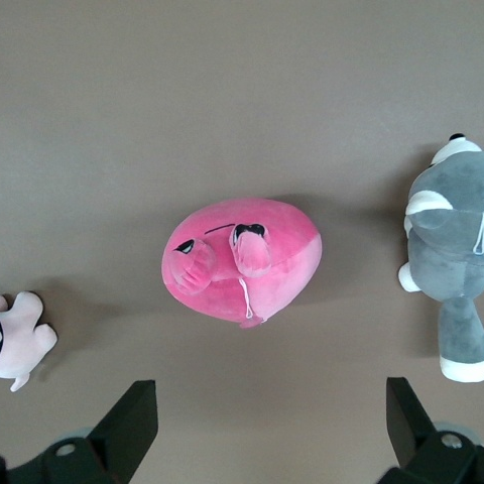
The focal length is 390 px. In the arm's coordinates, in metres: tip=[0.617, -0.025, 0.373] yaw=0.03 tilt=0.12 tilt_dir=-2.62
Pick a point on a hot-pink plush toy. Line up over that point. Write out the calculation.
Hot-pink plush toy: pixel (242, 256)
Going straight down, the gripper lands at: (313, 251)
Gap right in the image ≈ -0.058 m
Gap up in the image ≈ 0.015 m
Image right, in the arm's axes = (cos(yaw), sin(yaw)) = (cos(0.03), sin(0.03)) = (1.000, 0.030)
Image up, in the arm's axes = (-sin(yaw), cos(yaw)) = (-0.030, 1.000)
Move = gap right * image right + gap up * image up = -0.058 * (1.000, 0.030) + 0.015 * (-0.030, 1.000) = (-0.058, 0.013) m
Goal = tip + move = (0.617, -0.025) + (-0.058, 0.013) = (0.559, -0.012) m
Length of the move = sqrt((-0.058)^2 + 0.013^2) = 0.059 m
Already lined up (within 0.02 m)? 0.059 >= 0.02, so no
